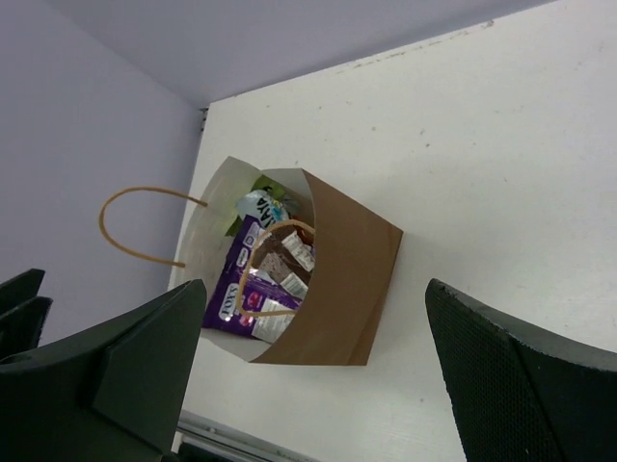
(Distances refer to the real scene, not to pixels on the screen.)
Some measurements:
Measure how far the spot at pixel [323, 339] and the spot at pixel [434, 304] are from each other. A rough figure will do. Straight line: 30 centimetres.
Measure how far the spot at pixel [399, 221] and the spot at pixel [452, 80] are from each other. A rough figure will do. Straight line: 25 centimetres.
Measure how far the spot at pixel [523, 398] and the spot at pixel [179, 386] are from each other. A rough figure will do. Straight line: 10 centimetres.
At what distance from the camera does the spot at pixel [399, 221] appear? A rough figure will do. Roughly 59 centimetres.
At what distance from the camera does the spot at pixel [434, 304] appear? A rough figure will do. I'd say 14 centimetres.
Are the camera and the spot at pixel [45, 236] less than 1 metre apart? yes
